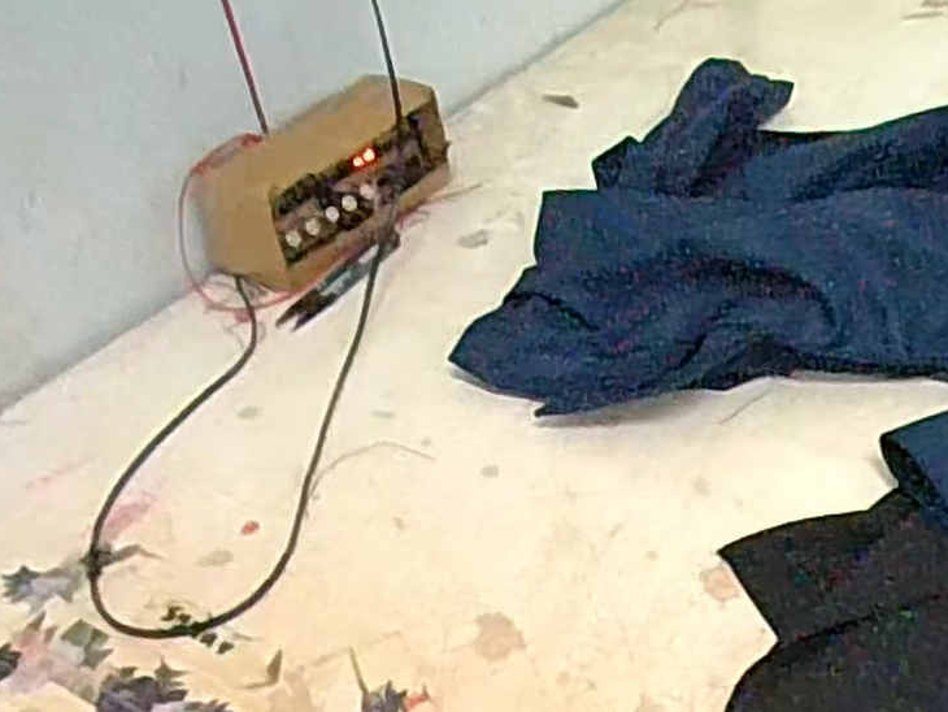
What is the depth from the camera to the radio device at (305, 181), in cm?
73.6
